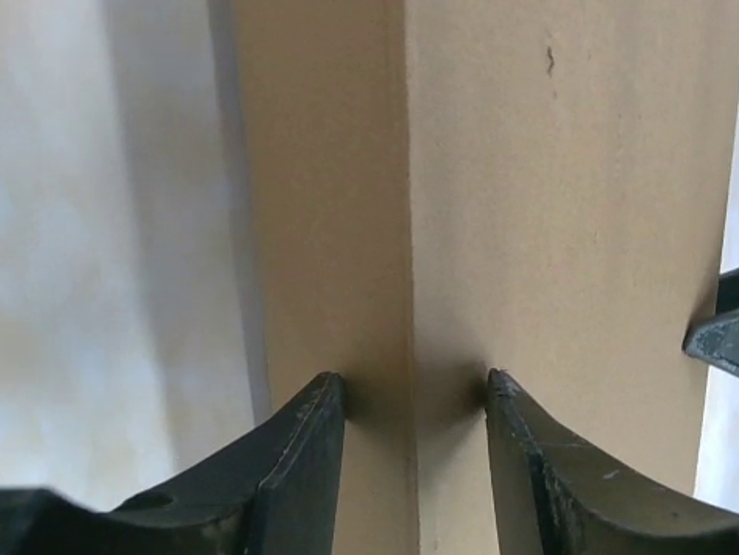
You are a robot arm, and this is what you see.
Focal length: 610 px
Q1. Find which of the spot at pixel 688,234 and the spot at pixel 187,88 lies farther from the camera.
A1. The spot at pixel 688,234.

Q2. Find which of the spot at pixel 488,2 and the spot at pixel 197,77 lies farther from the camera.
A2. The spot at pixel 197,77.

Q3. Find which of the spot at pixel 423,102 and the spot at pixel 621,410 lies farther from the camera.
A3. The spot at pixel 621,410.

Q4. Could you tell me how far apart the spot at pixel 423,102 and the spot at pixel 688,234 really are? Report lengths in cm.
A4. Approx. 14.2 cm.

Q5. What is the depth value of the spot at pixel 510,184? Report lengths in cm.
A5. Approx. 13.9 cm.

Q6. Measure the straight-line distance from the spot at pixel 187,88 to the spot at pixel 510,184. Report lengths in cm.
A6. Approx. 8.8 cm.

